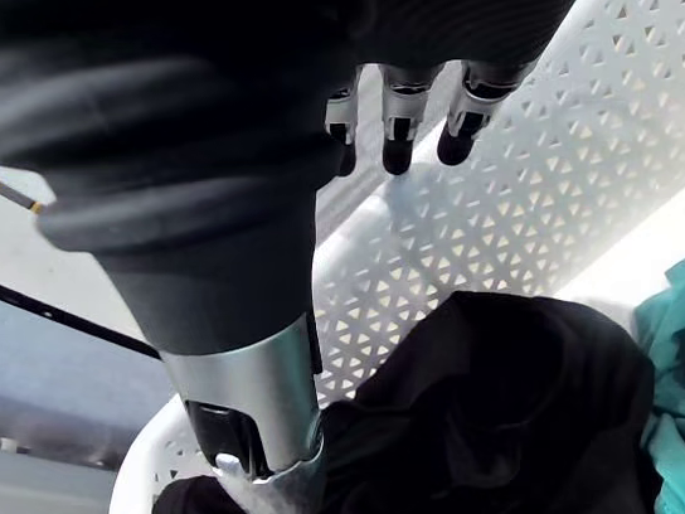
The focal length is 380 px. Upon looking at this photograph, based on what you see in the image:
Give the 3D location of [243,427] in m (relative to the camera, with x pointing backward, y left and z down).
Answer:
(-0.068, 0.018, 0.030)

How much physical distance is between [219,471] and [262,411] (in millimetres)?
19

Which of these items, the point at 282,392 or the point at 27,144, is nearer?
the point at 27,144

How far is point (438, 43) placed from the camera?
0.069 metres

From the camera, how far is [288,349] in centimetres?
6.5

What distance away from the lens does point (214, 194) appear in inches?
1.81

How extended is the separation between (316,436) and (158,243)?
0.174 ft

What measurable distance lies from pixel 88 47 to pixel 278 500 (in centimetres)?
8.5

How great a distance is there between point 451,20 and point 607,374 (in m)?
0.193

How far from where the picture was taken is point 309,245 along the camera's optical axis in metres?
0.062

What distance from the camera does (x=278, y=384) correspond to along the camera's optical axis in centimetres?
6.6

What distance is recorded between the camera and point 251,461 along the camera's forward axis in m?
0.071

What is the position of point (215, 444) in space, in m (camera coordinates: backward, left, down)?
(-0.070, 0.024, 0.035)

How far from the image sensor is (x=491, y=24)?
67mm

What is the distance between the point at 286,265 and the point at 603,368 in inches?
7.71

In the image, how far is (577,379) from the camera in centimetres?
18.2

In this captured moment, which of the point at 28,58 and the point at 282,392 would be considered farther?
the point at 282,392

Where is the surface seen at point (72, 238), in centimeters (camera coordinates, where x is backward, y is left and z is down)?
(-5.0, 3.6, -0.2)

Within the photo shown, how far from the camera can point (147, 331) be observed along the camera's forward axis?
0.199 ft

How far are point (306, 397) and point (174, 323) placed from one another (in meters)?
0.030
